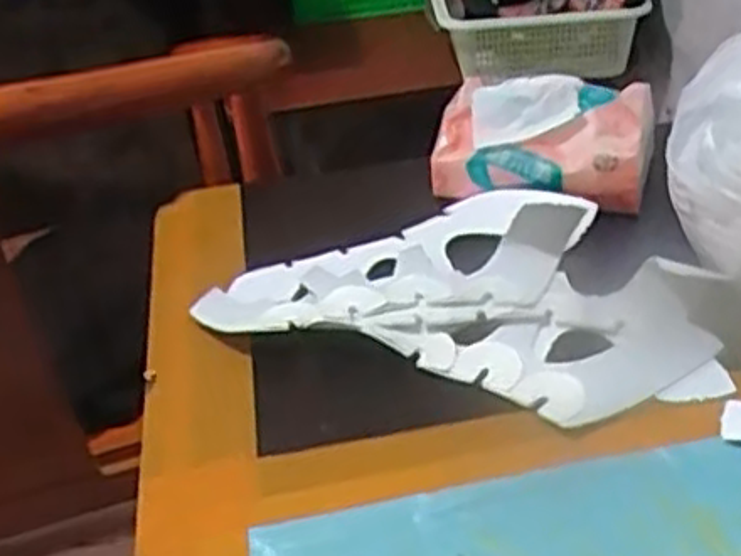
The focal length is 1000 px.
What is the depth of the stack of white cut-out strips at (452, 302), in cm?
56.0
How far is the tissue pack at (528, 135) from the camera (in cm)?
65.5
